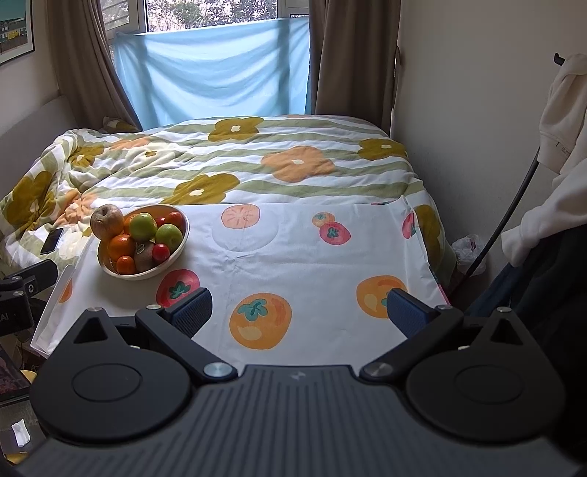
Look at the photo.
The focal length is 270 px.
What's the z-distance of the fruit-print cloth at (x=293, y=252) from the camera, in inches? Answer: Approximately 19.0in.
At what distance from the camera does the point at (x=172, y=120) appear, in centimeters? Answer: Approximately 162.9cm.
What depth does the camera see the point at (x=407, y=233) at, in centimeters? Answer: Approximately 50.4cm.
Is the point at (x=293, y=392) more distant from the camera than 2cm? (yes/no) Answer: Yes.
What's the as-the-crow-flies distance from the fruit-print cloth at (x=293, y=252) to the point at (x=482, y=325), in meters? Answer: Approximately 0.417m.
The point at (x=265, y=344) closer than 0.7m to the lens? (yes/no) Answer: Yes.
